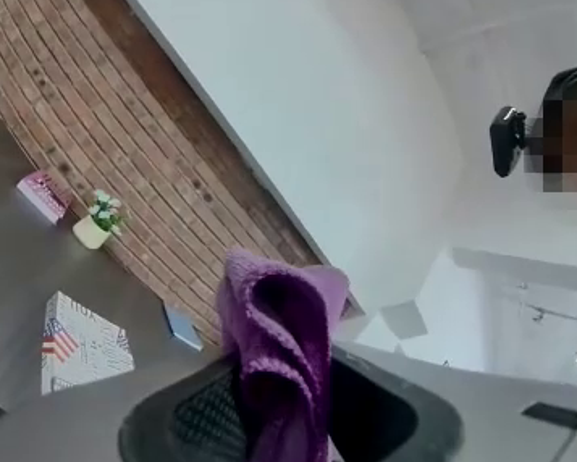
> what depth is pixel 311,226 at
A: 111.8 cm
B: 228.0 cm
A
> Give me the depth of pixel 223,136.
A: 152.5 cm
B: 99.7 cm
B
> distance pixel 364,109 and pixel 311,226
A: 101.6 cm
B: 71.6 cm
B
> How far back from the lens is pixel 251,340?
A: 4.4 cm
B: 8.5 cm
B
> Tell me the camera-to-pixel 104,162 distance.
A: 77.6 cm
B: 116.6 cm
A
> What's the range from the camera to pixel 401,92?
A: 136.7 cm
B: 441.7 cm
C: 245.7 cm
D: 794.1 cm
A
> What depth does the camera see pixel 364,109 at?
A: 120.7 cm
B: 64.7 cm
A
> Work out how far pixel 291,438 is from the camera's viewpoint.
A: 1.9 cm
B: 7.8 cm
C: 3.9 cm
B
